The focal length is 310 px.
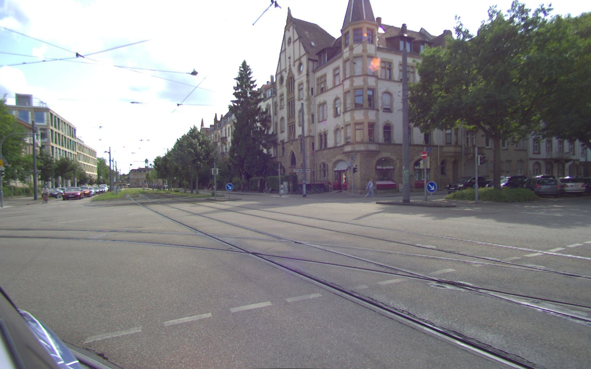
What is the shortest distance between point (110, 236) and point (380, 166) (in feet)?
118

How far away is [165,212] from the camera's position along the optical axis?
16.7 metres

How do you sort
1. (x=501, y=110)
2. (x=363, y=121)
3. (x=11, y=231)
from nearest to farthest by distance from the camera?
1. (x=11, y=231)
2. (x=501, y=110)
3. (x=363, y=121)

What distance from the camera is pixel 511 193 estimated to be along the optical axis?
2030 centimetres

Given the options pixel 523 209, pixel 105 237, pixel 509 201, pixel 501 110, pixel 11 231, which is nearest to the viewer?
pixel 105 237

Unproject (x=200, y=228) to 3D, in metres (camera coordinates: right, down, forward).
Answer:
(-3.00, 1.45, 10.25)

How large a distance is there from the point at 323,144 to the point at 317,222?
95.9 ft

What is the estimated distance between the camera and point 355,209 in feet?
52.4

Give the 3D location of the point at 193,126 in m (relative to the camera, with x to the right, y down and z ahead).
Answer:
(-12.55, -7.10, 39.60)

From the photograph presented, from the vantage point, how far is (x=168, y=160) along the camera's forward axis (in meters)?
53.5

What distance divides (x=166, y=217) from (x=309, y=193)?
23766 millimetres

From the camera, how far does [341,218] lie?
39.2 feet

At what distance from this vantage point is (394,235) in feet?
26.8

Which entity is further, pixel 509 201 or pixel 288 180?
pixel 288 180

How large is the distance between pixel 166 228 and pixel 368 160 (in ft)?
88.0

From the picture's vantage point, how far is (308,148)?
4059cm

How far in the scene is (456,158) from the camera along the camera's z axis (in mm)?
39306

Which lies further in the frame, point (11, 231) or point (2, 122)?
point (2, 122)

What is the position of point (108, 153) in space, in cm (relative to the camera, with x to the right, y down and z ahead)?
(-3575, -561, 6018)

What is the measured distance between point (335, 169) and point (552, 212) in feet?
82.7

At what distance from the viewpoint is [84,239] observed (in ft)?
28.4

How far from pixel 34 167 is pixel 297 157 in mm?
31316

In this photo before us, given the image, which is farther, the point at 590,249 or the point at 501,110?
the point at 501,110
